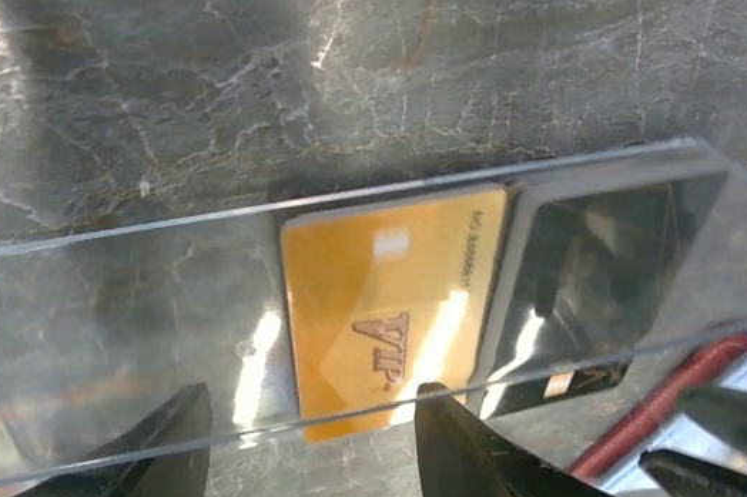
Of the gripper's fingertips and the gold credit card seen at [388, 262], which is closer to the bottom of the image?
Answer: The gripper's fingertips
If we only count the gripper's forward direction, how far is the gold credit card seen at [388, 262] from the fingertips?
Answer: Roughly 31 mm
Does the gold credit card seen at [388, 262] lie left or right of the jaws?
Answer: Right
